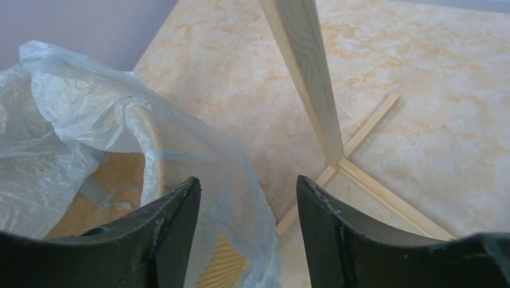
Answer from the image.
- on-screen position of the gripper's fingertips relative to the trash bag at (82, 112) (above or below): below
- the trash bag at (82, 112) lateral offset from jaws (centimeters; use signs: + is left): 12.8
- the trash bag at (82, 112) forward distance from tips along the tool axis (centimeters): 6.6
